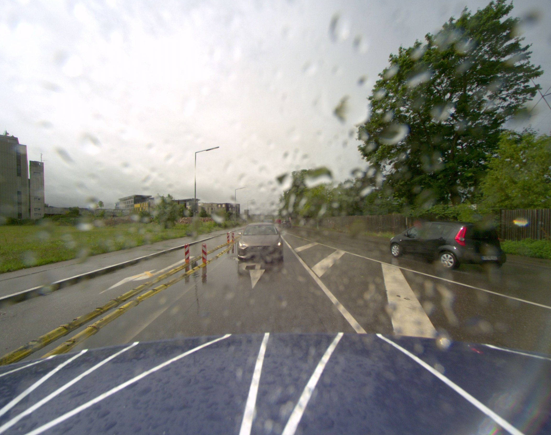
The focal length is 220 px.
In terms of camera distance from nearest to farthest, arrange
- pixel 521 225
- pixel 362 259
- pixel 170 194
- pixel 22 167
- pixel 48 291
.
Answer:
1. pixel 48 291
2. pixel 362 259
3. pixel 521 225
4. pixel 170 194
5. pixel 22 167

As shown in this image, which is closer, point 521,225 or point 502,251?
point 502,251

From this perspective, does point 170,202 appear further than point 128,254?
Yes

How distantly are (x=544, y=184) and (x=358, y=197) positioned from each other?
6650cm

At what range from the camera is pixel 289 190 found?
58.4m

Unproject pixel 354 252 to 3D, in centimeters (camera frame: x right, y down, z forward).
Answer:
(406, 183, 1137)

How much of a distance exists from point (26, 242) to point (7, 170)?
240 ft

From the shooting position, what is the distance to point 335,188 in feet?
130

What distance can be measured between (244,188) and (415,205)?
175 feet

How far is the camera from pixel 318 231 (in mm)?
31647

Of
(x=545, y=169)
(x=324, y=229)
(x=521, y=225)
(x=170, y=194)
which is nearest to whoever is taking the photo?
(x=521, y=225)

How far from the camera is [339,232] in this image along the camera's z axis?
28.0 meters

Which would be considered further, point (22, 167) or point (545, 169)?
point (22, 167)

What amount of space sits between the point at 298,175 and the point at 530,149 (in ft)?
127

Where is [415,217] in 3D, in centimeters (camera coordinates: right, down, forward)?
(1025, 4, 1641)

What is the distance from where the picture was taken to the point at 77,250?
924 centimetres

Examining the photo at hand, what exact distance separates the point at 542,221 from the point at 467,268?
22.0 feet

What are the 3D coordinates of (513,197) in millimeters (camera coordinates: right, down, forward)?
(11700, -970, 11221)

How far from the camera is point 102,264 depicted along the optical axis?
794cm

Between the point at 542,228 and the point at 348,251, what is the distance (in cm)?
783

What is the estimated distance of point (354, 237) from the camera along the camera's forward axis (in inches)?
814

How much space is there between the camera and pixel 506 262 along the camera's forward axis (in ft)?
19.3

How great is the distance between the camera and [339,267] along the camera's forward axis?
7626mm
